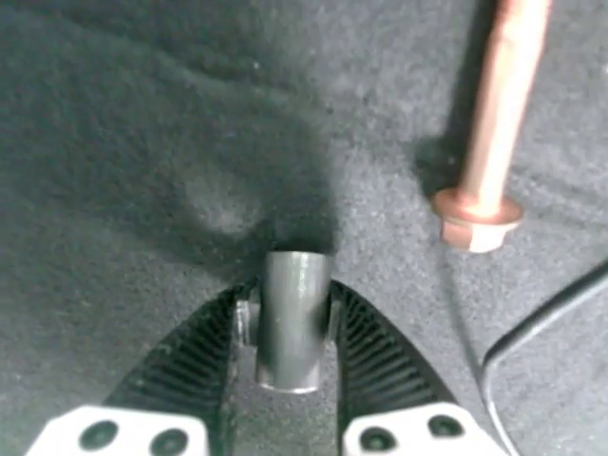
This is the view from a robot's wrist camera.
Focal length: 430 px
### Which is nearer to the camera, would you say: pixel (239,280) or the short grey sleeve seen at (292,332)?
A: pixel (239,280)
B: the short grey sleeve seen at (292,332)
B: the short grey sleeve seen at (292,332)

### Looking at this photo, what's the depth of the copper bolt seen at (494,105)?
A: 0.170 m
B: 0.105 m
B: 0.105 m

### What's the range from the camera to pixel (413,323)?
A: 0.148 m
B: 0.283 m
A: 0.148 m

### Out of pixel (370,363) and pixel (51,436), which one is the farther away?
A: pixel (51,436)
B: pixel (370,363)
B: pixel (370,363)

